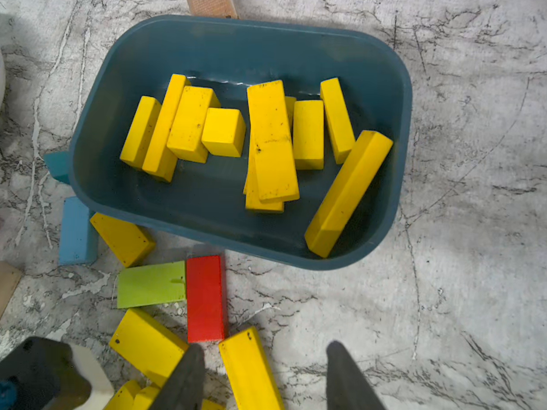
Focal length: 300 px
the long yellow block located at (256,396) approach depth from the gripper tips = 7.0 centimetres
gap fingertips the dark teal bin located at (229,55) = 24.2 centimetres
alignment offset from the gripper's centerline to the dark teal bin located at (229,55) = Left 3.4 centimetres, up 6.8 centimetres
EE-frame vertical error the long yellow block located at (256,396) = Down 13.2 centimetres
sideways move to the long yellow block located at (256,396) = Left 0.7 centimetres
